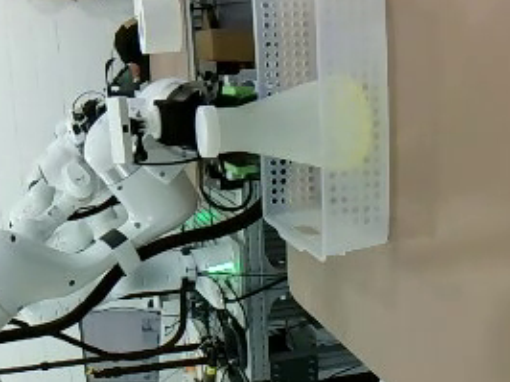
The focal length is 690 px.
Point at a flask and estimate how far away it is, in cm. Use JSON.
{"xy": [315, 119], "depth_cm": 64.8}
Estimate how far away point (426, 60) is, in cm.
55.5
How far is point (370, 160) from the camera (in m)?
0.654
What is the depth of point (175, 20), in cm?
163.7
